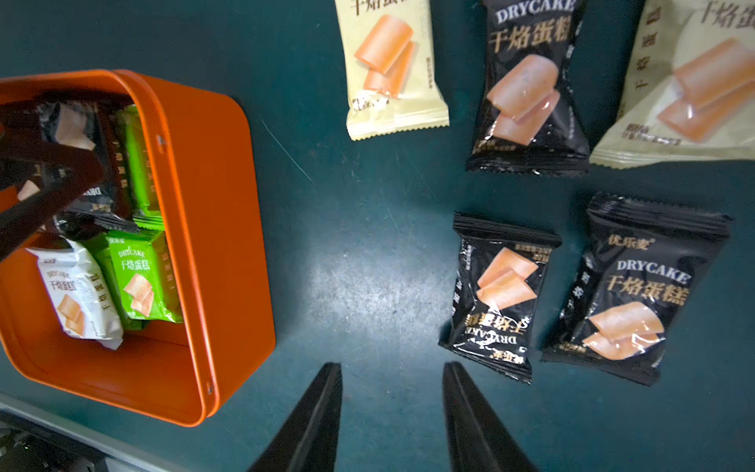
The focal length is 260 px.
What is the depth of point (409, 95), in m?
0.13
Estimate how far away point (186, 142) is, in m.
0.13
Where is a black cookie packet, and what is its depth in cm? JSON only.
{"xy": [531, 138], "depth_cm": 11.8}
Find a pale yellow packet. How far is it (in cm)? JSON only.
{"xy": [386, 30], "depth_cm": 12.6}
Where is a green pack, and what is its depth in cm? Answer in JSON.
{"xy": [140, 254], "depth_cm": 18.3}
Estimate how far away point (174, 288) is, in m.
0.20
